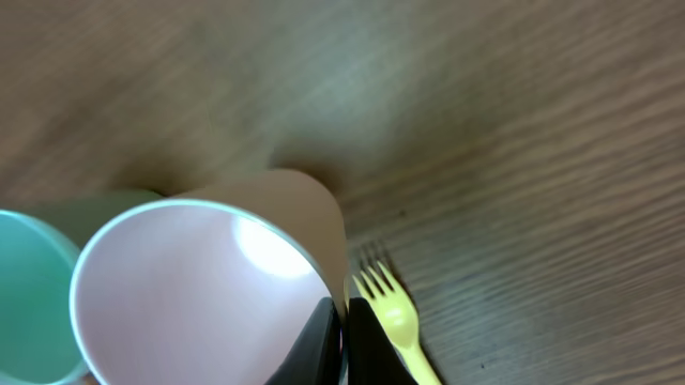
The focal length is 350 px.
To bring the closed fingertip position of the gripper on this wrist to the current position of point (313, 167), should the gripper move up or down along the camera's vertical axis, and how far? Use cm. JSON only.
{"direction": "up", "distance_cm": 4.8}

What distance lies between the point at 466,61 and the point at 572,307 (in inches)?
5.86

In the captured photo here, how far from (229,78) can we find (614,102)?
195 millimetres

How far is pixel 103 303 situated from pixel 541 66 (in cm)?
20.2

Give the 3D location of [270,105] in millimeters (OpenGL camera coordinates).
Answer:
(-37, 46, -187)

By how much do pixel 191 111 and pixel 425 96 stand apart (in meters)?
0.128

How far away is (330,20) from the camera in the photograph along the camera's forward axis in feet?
0.571

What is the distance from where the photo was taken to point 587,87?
0.168m

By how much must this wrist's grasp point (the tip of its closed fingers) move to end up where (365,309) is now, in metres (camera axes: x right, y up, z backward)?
(0.006, 0.006, 0.011)

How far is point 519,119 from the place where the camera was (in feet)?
0.573

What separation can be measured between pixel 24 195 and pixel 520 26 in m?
0.303

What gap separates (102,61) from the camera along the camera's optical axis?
19.2cm

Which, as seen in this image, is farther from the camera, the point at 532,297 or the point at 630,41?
the point at 532,297

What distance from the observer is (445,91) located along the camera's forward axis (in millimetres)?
176

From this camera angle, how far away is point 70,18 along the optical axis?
0.189 m

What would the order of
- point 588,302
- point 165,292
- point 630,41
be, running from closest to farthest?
1. point 165,292
2. point 630,41
3. point 588,302

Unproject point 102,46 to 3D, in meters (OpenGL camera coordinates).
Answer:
(-0.131, 0.080, -0.190)

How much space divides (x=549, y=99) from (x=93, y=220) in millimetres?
222

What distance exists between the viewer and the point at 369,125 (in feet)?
0.603

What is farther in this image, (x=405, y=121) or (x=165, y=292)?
(x=405, y=121)

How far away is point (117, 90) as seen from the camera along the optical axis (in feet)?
0.640

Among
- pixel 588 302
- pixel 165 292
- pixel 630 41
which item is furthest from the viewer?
pixel 588 302

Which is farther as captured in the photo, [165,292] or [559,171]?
[559,171]

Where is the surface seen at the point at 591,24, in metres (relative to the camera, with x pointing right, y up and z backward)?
(0.118, 0.078, -0.161)

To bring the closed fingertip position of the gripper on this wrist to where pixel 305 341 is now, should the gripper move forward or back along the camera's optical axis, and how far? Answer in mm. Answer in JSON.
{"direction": "back", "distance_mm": 27}

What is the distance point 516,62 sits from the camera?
0.554 ft

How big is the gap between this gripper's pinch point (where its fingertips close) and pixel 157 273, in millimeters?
65
